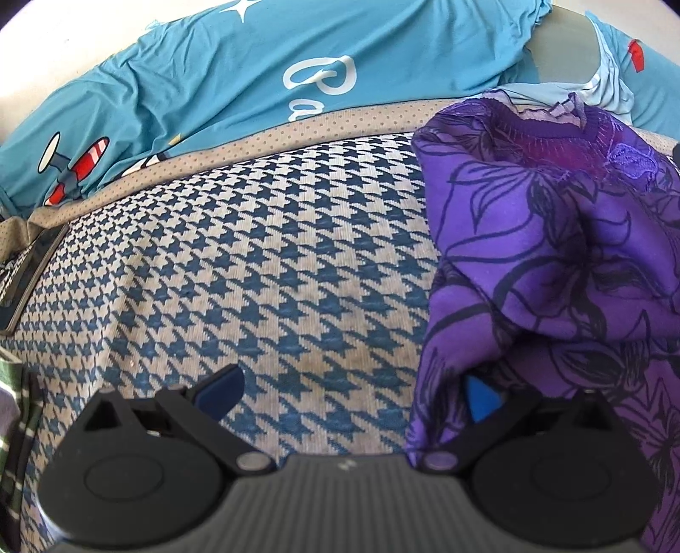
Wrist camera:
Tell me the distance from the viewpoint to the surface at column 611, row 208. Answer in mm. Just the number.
124
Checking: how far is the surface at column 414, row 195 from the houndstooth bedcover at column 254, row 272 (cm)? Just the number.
12.7
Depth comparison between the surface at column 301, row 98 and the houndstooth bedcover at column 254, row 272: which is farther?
surface at column 301, row 98
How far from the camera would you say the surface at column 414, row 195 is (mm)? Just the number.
225
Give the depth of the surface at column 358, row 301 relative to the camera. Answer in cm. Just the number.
18.3
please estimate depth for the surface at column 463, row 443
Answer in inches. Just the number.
2.6
